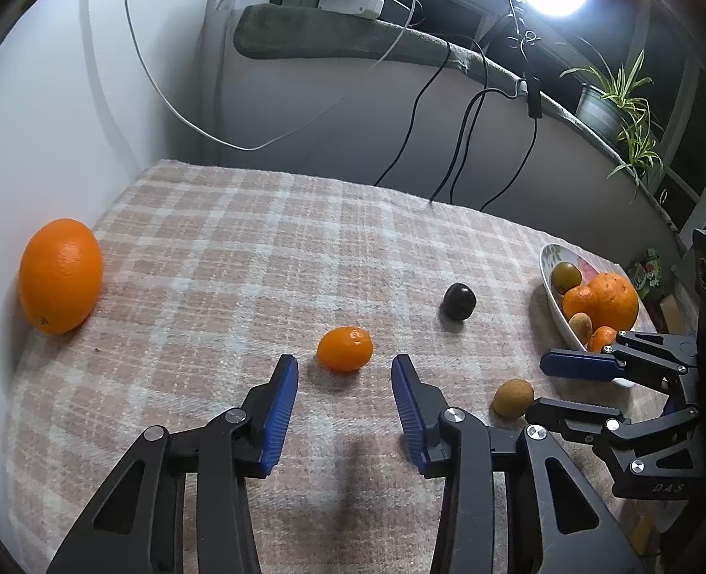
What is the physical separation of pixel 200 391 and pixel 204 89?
16.23 inches

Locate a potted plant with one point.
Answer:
(621, 99)

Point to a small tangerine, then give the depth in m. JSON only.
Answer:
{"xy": [345, 350], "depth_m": 0.140}

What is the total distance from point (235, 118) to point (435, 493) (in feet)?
1.57

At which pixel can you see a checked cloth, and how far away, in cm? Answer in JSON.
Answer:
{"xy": [259, 242], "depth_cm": 19.7}

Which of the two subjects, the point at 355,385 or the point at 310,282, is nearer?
the point at 355,385

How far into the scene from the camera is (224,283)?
0.547ft

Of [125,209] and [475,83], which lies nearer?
[125,209]

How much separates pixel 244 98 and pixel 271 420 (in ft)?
1.38

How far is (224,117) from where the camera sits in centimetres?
33.9

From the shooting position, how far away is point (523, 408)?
137 mm

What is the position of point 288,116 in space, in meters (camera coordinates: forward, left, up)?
(0.349, 0.091, 0.247)

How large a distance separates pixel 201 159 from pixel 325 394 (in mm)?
431

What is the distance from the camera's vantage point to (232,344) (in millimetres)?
141

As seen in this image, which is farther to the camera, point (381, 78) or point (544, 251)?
point (381, 78)

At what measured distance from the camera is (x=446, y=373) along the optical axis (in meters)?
0.16

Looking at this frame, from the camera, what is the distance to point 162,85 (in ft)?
0.67

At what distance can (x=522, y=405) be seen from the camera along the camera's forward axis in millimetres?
136

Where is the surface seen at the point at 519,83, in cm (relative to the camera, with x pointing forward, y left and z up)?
(29.0, -25.6, 30.9)

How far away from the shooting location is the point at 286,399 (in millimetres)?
96
